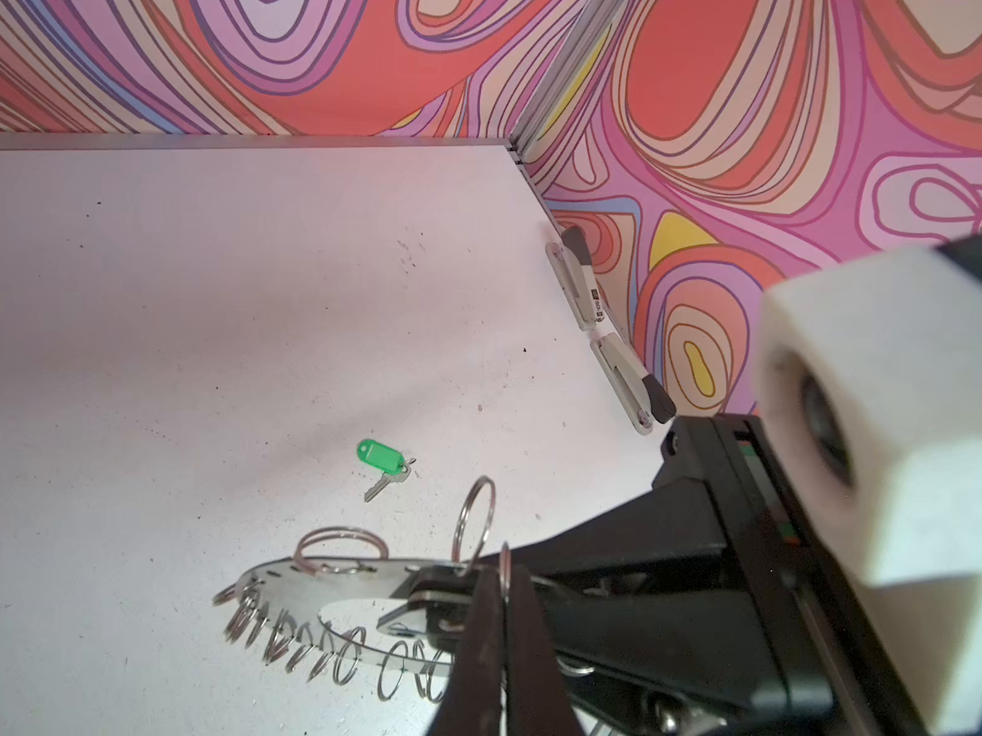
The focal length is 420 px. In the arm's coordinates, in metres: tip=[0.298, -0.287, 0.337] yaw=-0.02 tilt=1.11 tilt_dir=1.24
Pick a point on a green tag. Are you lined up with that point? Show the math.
Green tag: pixel (375, 454)
Where the gripper would land if lowered straight down: (444, 601)
Error right in the image ≈ 0.044 m (as if seen from straight overhead; perspective puts the point's pixel left of the landing spot)
Error up in the image ≈ 0.136 m
Image right, in the arm's axes = (cos(yaw), sin(yaw)) = (cos(-0.02), sin(-0.02)) = (1.000, -0.020)
Image up, in the arm's axes = (-sin(yaw), cos(yaw)) = (0.020, 1.000)
Move = error right × image right + error up × image up = 0.044 × (1.000, -0.020) + 0.136 × (0.020, 1.000) = (0.047, 0.135) m
Target = tip + move = (0.298, -0.287) + (0.047, 0.135) = (0.345, -0.152) m
Length of the move = √(0.047² + 0.135²) = 0.143 m
Lined up (within 0.02 m)? 0.143 ≥ 0.02, so no
